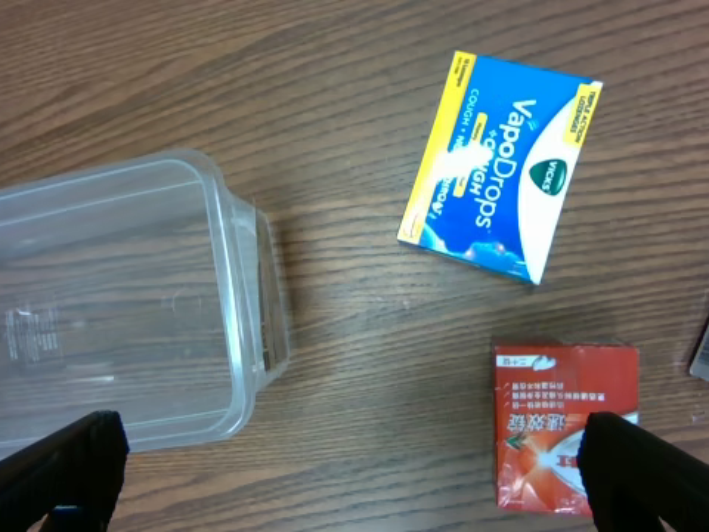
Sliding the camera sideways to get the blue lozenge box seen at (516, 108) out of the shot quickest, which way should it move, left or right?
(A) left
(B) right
A
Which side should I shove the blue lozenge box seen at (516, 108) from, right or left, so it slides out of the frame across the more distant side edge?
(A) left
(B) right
B
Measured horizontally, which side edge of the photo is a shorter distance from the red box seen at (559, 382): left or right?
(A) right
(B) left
A
